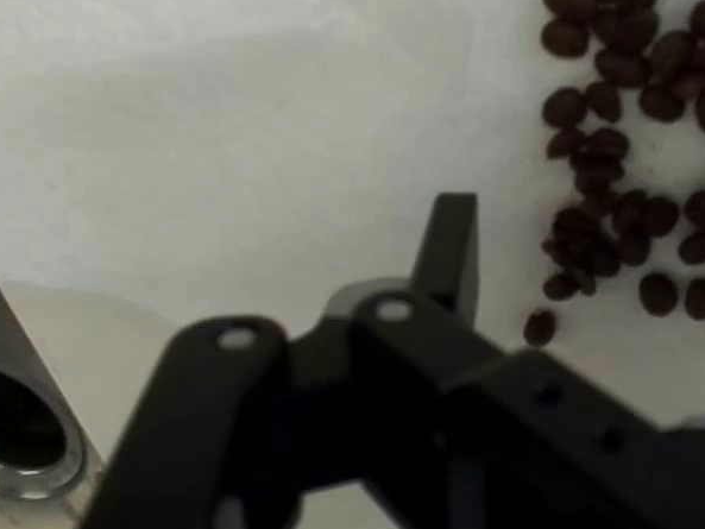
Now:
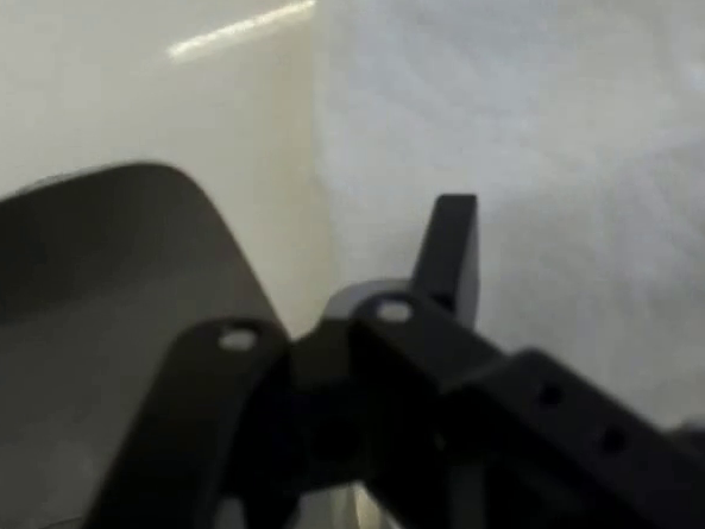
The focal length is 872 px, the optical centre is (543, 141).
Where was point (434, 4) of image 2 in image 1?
out of view
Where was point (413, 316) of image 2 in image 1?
on the gripper
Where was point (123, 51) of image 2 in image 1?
out of view
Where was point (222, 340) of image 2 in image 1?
on the gripper
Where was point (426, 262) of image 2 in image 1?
on the gripper
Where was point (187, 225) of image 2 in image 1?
out of view
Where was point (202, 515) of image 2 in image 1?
on the gripper
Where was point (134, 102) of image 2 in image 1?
out of view
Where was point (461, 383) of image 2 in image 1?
on the gripper
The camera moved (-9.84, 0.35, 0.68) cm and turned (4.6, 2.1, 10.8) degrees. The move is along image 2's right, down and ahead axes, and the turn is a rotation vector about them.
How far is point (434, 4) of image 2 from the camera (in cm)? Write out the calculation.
In image 1: out of view, so can't triangulate
Depth by eye ≈ 17.1 cm
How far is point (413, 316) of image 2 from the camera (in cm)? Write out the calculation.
In image 1: it moves with the camera, so can't triangulate
Depth by eye ≈ 11.4 cm
